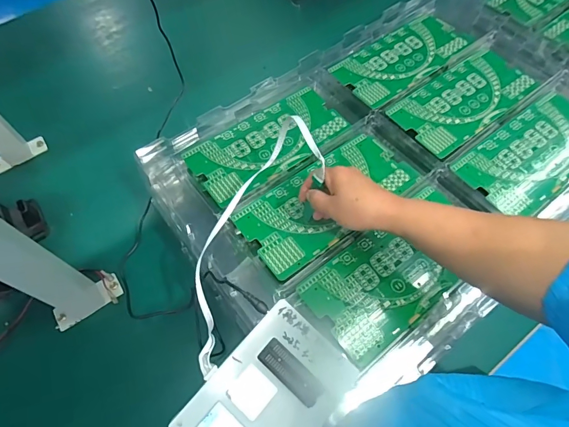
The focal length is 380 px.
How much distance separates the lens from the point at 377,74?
24.07 inches

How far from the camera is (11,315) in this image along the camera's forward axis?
1.863ft

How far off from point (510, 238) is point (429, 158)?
230mm

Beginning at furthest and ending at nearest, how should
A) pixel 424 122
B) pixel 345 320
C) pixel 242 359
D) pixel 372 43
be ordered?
1. pixel 372 43
2. pixel 424 122
3. pixel 345 320
4. pixel 242 359

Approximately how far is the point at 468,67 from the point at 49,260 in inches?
26.48

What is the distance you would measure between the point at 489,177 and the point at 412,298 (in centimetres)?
20.8

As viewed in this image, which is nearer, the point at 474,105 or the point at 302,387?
the point at 302,387

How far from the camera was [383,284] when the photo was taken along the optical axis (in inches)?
17.77

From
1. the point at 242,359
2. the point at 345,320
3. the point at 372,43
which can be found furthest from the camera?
the point at 372,43

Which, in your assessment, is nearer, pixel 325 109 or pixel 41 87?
pixel 325 109

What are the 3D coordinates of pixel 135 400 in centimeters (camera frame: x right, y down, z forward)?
(-21.6, 27.2, 54.8)

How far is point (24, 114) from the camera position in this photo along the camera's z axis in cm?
74.9

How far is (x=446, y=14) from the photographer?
69.8 cm

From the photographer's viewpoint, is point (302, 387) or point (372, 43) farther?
point (372, 43)

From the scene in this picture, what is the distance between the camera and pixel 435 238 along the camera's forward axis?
36.2cm

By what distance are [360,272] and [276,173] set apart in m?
0.182

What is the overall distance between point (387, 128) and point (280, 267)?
0.274 meters

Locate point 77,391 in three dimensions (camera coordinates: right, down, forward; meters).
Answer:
(-0.290, 0.249, 0.528)

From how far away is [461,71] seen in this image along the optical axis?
23.86 inches

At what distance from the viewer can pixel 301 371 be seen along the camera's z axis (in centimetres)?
36.1

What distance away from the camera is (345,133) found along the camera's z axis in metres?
0.573

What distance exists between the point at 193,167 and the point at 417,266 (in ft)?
1.083

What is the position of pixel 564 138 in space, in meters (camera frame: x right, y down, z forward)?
(0.396, -0.107, 0.533)
